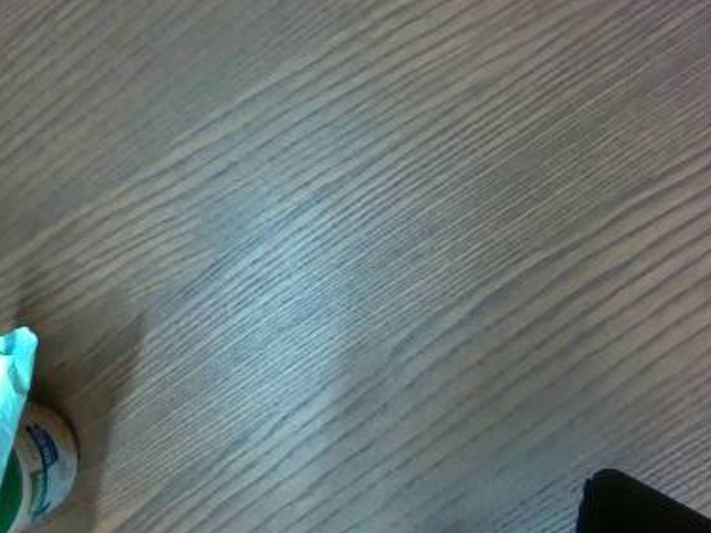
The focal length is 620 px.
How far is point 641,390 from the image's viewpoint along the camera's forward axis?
1.083 ft

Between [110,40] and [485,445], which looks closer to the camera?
[485,445]

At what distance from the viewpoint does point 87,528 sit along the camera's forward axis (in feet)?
1.092

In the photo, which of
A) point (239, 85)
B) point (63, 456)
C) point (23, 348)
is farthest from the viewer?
point (239, 85)

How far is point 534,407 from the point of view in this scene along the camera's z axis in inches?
13.03

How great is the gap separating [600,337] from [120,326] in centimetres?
26.2

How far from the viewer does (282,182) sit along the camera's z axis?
1.131ft

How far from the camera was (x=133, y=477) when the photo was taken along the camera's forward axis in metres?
0.334

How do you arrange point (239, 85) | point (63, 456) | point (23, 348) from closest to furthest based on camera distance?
point (23, 348)
point (63, 456)
point (239, 85)

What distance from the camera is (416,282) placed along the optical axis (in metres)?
0.338

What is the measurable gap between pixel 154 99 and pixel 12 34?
10.3 cm

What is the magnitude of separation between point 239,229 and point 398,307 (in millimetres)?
98

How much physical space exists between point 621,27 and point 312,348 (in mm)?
240

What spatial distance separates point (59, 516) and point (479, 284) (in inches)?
10.67

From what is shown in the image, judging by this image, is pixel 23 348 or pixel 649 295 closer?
pixel 23 348

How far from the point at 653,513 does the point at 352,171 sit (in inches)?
10.98

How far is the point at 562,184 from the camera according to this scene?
0.340 metres

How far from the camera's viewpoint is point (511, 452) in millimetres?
330

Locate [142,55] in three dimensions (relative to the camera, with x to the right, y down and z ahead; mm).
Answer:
(-126, -125, 353)

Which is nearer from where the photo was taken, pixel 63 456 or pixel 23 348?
pixel 23 348

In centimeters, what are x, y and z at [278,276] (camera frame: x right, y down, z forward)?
(-4.3, 0.6, 34.0)

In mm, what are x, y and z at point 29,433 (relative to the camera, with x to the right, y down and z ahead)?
(-164, 84, 291)

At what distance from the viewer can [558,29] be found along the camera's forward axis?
1.136 ft
